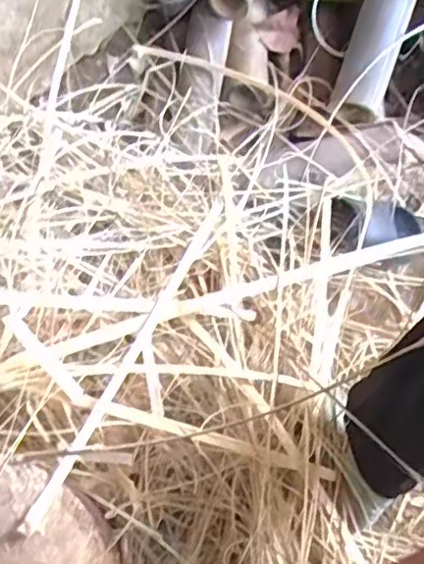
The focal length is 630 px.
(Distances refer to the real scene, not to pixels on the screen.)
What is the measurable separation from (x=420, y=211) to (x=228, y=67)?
0.395 meters

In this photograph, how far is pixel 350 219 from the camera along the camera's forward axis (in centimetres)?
97.8

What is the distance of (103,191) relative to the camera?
2.958ft

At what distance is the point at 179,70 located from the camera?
102.8 cm

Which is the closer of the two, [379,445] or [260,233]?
[379,445]

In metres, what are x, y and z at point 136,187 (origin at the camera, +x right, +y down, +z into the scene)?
(-0.113, -0.139, 0.948)

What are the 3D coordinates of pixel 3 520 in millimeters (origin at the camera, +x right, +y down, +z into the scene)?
(-214, 246, 623)

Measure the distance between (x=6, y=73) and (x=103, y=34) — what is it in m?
0.189

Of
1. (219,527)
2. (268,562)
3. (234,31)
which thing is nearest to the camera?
(268,562)

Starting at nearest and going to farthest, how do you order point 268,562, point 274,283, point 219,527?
point 268,562 < point 219,527 < point 274,283

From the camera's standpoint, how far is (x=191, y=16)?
1.052 m

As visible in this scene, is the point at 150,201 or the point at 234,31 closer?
the point at 150,201

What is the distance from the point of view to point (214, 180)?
97.0 cm

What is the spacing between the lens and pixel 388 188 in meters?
1.058

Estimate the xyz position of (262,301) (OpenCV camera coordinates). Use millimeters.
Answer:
(69, 28, 858)

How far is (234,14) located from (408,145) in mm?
361

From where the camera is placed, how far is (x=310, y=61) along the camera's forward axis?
1.100 metres

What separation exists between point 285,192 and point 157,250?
23.6 cm

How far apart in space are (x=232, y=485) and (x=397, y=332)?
0.368 metres

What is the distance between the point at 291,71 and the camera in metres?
1.159

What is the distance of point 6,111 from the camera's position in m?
0.942

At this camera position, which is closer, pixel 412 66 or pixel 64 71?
pixel 64 71

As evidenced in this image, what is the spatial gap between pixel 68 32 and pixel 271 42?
1.141 feet
